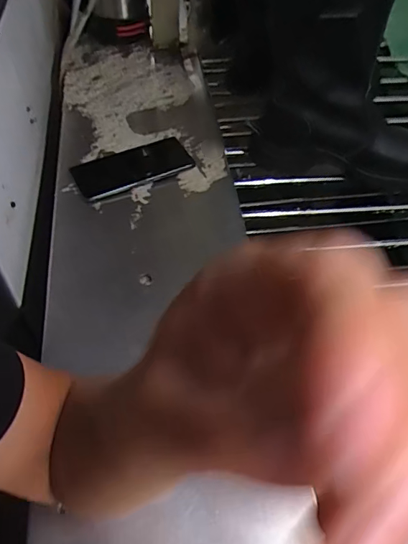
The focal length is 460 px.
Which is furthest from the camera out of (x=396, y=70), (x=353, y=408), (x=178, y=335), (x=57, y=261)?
(x=396, y=70)

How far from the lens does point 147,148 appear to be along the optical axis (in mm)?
687

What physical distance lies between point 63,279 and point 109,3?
0.581 m

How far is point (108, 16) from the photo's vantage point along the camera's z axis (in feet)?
2.952

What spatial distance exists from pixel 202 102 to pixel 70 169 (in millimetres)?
253

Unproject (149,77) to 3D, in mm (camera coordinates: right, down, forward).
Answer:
(-100, -354, 843)

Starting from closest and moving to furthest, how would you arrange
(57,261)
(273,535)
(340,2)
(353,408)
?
(353,408) < (273,535) < (340,2) < (57,261)

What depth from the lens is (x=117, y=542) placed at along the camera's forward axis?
36.4 cm

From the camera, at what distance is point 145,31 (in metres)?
0.945

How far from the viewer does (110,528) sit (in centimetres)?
37.0

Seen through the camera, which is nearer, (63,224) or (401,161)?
(63,224)

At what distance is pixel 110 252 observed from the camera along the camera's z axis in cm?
57.2

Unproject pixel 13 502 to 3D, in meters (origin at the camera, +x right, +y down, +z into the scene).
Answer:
(-0.226, 0.274, 0.546)

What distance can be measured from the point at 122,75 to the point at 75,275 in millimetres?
464

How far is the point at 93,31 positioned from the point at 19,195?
0.484m

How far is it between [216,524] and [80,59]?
882mm

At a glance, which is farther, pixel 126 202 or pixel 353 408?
pixel 126 202

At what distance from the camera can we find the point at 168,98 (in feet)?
2.613

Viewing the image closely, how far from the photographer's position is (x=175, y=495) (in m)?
0.385

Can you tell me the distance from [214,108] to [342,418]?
724 mm

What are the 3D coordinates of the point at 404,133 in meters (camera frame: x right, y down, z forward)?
(0.308, -0.213, 0.701)

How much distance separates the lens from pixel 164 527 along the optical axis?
0.369 metres
